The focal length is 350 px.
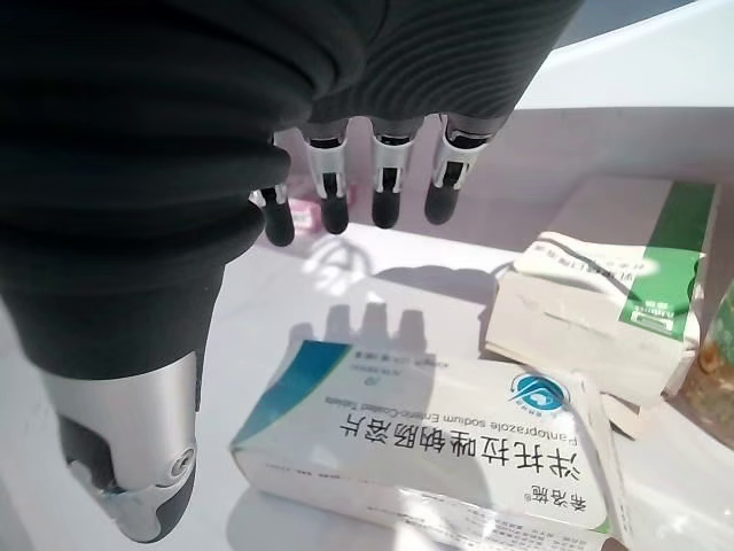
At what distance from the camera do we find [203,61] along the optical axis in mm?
44

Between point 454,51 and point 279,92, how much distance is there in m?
0.037

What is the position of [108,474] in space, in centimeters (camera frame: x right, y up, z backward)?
(-5.0, -3.8, -6.9)

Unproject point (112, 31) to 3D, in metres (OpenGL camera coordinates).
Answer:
(-0.028, 0.028, -0.039)

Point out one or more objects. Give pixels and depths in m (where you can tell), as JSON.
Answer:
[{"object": "dark ribbed cover", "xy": [173, 138], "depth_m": 0.048}, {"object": "blue-and-white medicine box", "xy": [436, 442]}]

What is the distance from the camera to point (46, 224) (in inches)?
1.88

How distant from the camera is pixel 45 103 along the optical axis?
40mm

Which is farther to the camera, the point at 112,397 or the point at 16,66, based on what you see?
the point at 112,397

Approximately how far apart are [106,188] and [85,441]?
5.0 cm

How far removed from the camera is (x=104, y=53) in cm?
3.9

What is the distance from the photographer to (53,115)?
4.1cm

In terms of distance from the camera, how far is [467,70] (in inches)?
2.88

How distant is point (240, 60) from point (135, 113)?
0.049ft

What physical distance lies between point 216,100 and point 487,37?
0.167 feet

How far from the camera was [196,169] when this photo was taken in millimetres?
50

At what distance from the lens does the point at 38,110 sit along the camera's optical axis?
4.0 cm
